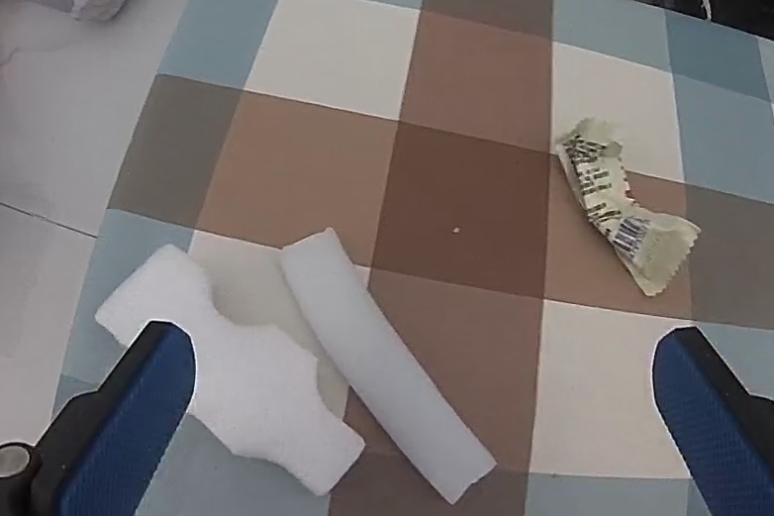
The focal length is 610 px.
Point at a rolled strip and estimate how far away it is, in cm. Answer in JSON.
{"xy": [382, 377], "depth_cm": 18.3}
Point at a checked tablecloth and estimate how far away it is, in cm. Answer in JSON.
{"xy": [481, 209], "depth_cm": 23.1}
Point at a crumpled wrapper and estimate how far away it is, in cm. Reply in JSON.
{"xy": [625, 214], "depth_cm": 22.7}
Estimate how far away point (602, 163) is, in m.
0.23
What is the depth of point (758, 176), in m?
0.26
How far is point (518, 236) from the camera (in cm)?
22.8
